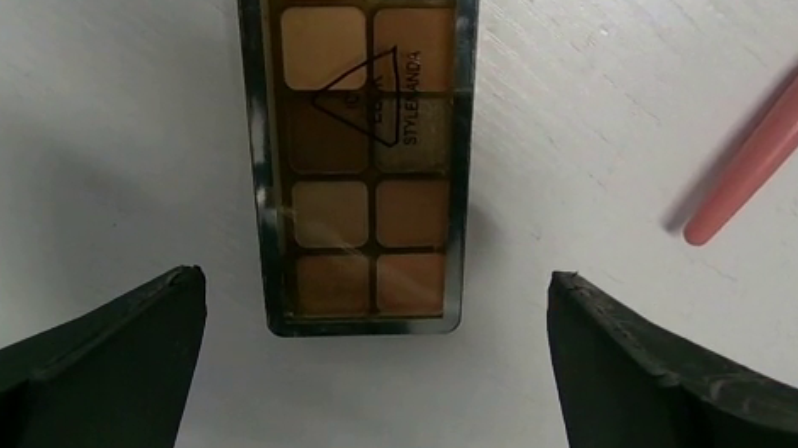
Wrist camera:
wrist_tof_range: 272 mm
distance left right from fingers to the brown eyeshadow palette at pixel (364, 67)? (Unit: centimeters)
0.2 centimetres to the left
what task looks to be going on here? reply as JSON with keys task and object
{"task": "probably reaching to grasp", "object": "eyeshadow palette"}
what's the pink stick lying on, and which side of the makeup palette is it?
It's lying on the white surface, to the right of the palette.
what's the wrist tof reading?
272 mm
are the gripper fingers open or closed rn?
The gripper fingers are open, with a wide gap between them.
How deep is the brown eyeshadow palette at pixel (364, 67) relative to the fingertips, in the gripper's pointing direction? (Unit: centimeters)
approx. 4.0 centimetres
